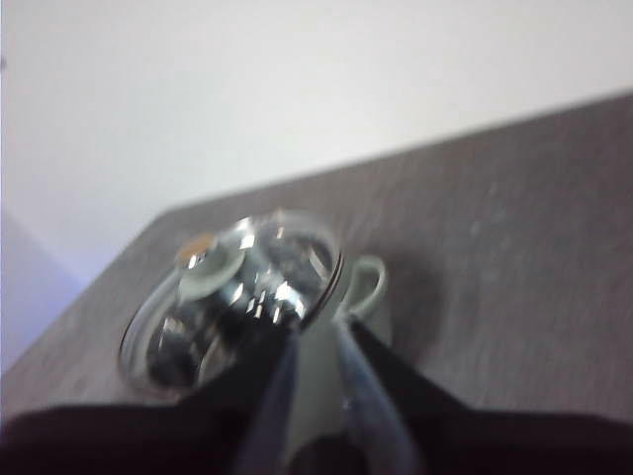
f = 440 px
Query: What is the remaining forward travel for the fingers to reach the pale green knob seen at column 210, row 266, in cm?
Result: 32.8 centimetres.
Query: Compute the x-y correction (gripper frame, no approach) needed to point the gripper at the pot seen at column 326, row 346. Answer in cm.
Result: 0.1 centimetres to the right, 14.1 centimetres down.
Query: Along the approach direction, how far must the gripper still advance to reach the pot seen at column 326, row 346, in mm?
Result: 198 millimetres.
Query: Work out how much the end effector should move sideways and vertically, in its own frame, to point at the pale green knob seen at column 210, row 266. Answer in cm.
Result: 12.2 centimetres to the left, 13.1 centimetres down.
